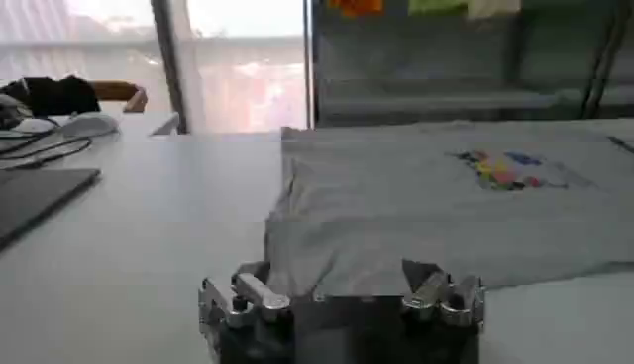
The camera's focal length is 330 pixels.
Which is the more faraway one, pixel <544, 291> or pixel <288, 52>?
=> Pixel <288, 52>, it's more distant.
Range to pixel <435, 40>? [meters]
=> Depth: 1.46 meters.
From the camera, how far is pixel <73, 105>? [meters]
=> 1.46 meters.
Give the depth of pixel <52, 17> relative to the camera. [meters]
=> I'd say 1.57 meters.
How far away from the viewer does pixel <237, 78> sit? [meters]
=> Somewhere near 1.69 meters.
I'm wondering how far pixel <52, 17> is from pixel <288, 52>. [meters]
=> Looks like 1.14 meters.
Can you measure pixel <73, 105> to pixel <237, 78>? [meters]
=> I'd say 0.75 meters.
